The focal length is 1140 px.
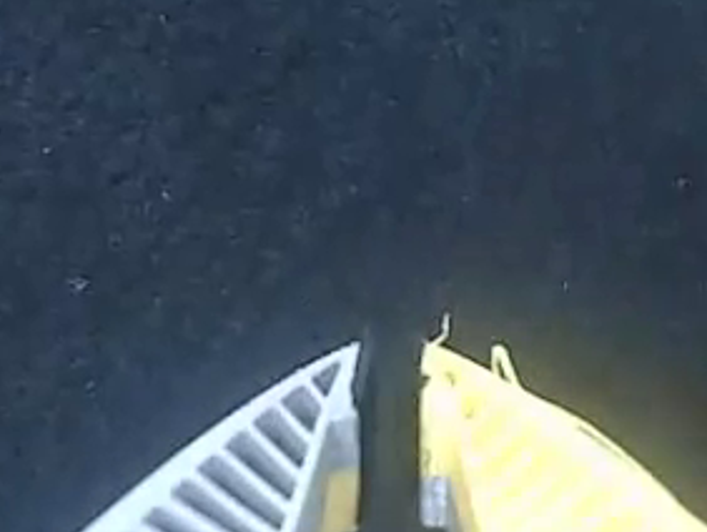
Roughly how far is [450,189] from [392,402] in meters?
0.04

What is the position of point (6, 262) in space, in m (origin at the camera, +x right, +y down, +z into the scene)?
(-0.053, -0.001, 0.185)

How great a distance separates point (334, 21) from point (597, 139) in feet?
0.18

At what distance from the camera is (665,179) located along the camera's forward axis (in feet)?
0.70

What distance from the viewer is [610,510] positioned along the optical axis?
4.11 inches

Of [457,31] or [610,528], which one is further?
[457,31]

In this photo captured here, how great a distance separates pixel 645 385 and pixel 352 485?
9.3cm

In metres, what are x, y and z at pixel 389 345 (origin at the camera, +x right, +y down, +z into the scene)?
(0.006, 0.013, 0.192)

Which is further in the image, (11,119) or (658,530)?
(11,119)

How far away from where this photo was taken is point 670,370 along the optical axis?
0.20 metres

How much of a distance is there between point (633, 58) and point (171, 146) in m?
0.09

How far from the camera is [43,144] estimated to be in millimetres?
193

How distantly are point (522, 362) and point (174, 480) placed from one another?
0.315ft

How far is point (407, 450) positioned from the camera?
18.6 cm

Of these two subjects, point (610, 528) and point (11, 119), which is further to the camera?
point (11, 119)

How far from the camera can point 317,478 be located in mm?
113

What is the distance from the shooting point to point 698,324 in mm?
204

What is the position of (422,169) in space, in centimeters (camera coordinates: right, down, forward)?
(1.2, -1.7, 20.5)

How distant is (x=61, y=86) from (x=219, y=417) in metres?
0.06

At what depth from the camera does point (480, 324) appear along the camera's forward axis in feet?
0.64

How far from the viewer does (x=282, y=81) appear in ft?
0.67
